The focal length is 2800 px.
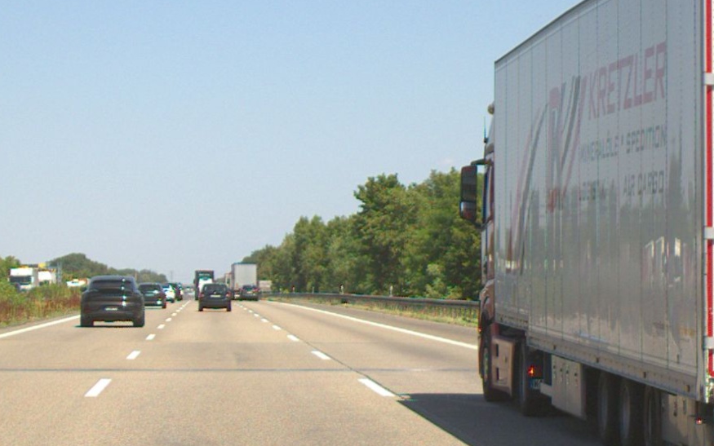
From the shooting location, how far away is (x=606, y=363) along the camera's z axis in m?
25.7

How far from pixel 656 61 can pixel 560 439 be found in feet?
16.3

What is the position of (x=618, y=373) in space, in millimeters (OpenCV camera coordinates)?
(2294, 1310, 24638)

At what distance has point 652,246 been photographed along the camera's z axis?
22746mm

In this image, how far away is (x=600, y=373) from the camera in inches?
1025

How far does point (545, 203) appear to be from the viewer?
2990 centimetres

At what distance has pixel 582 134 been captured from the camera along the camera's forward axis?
26931 millimetres

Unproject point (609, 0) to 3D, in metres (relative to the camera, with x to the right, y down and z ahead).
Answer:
(2.26, -1.98, 25.26)

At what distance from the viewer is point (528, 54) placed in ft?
103

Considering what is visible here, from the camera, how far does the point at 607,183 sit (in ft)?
83.2

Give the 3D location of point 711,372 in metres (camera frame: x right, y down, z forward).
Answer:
(2.49, 1.04, 19.74)

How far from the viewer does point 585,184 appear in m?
26.7

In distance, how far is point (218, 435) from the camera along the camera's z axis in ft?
86.6
